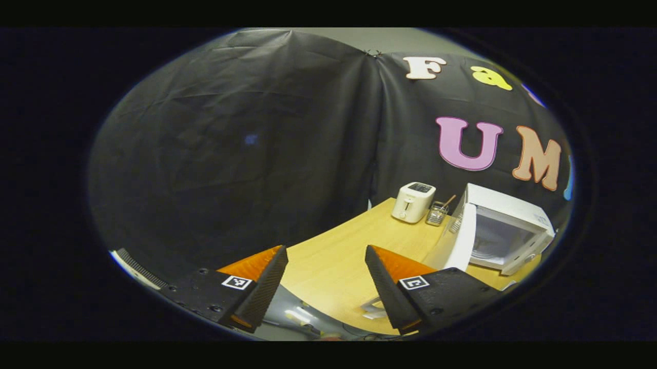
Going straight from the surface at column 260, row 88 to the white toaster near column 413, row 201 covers 707 millimetres.
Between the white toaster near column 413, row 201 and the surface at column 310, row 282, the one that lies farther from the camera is the white toaster near column 413, row 201.
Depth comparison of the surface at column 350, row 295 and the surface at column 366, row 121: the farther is the surface at column 366, row 121.
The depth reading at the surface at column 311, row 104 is 540 millimetres.
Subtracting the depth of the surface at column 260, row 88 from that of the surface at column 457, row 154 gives 146 millimetres.
